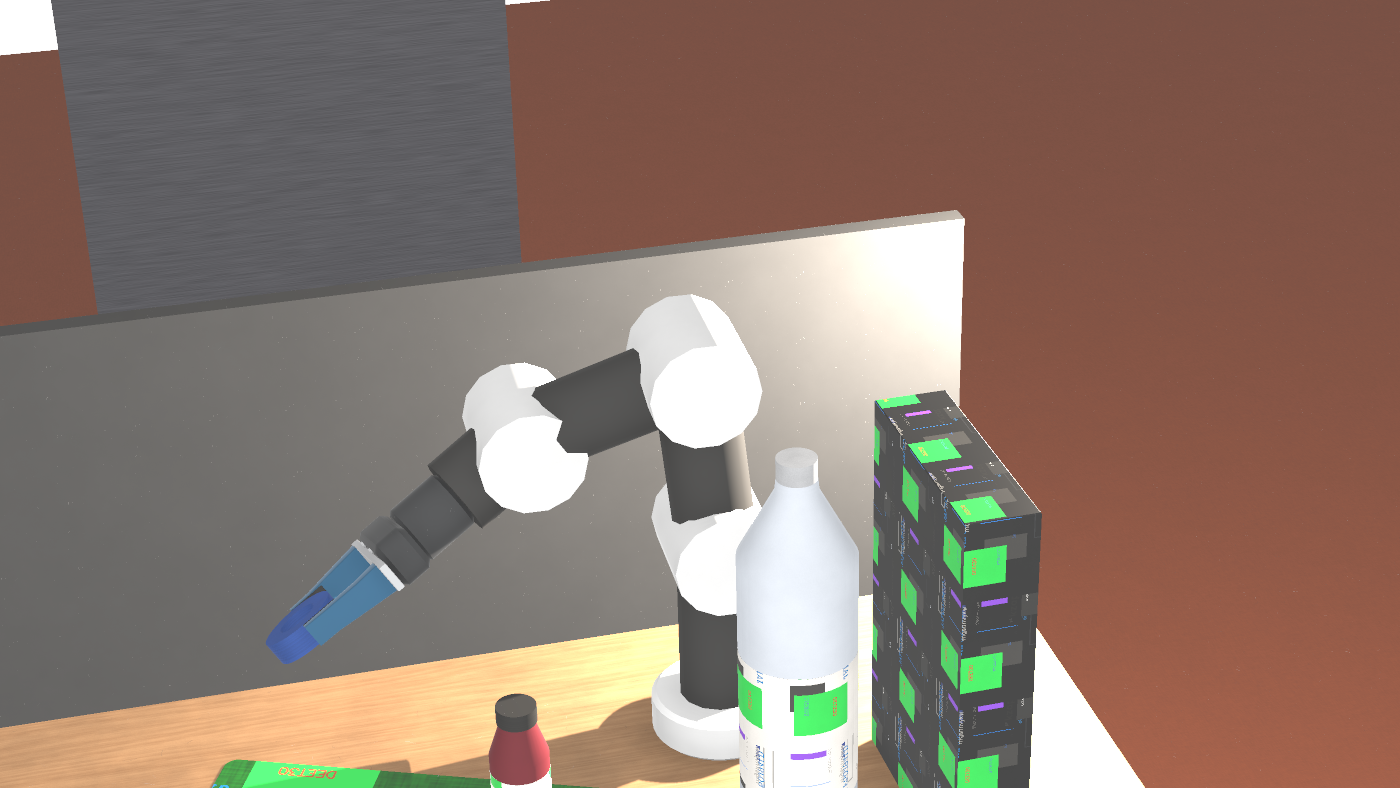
Operator: So is the surface at (1271,251) further from the camera than 9.6 ft, would you say? Answer in JSON.
Robot: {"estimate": true}
Operator: Could you tell me how far apart the bottle near (518,746) and the box near (950,601) really are? (in feet) Answer in JSON.
Robot: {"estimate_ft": 1.1}
Operator: How far is the surface at (562,647) located from the surface at (1271,251)? (in feet) Answer in JSON.
Robot: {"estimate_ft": 9.8}
Operator: How far do you reckon the surface at (837,358) is from the surface at (901,682)? (in feet) Answer in JSON.
Robot: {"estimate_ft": 1.4}
Operator: distance the surface at (474,204) and the surface at (520,205)
(in feet) Answer in JSON.
Robot: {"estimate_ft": 2.7}
Operator: How far is the box near (950,601) from where the picture was taken? (in feet) Answer in JSON.
Robot: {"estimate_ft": 5.6}
